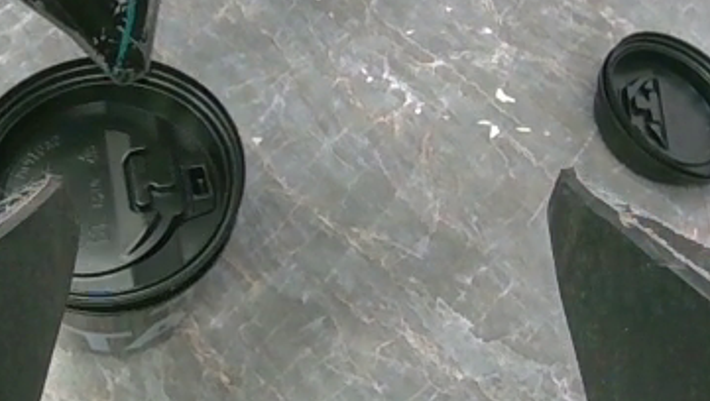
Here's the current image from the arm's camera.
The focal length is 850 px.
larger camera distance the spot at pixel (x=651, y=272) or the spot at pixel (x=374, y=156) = spot at pixel (x=374, y=156)
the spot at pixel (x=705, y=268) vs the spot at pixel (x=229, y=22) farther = spot at pixel (x=229, y=22)
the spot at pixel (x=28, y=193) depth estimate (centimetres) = 13.4
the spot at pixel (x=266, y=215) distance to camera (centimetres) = 41.1
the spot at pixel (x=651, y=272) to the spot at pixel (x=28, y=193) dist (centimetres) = 9.3
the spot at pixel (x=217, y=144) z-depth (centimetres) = 30.2
